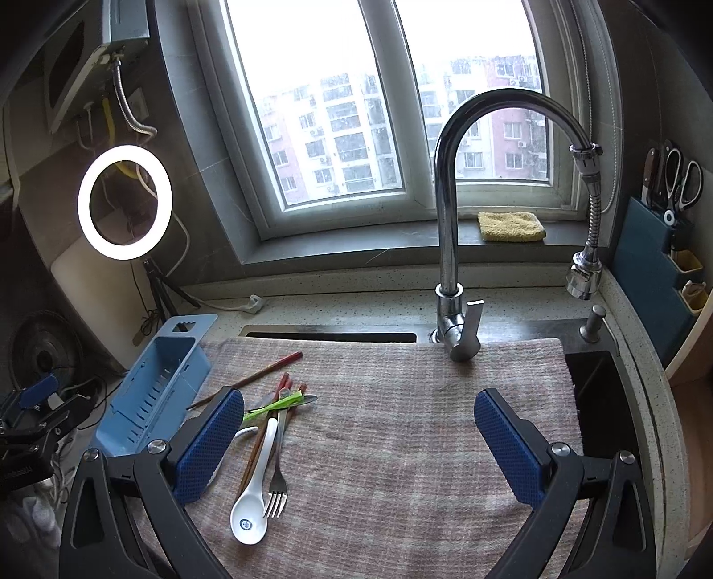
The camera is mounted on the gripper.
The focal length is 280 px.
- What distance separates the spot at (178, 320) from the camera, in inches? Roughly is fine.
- 19 in
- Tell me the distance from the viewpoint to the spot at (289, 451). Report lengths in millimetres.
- 288 mm
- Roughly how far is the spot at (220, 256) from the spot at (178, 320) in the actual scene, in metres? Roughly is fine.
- 0.18 m
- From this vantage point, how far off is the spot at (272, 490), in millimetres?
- 252 mm
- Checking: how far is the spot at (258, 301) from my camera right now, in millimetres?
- 558 mm
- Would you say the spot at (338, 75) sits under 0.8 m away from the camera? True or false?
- true
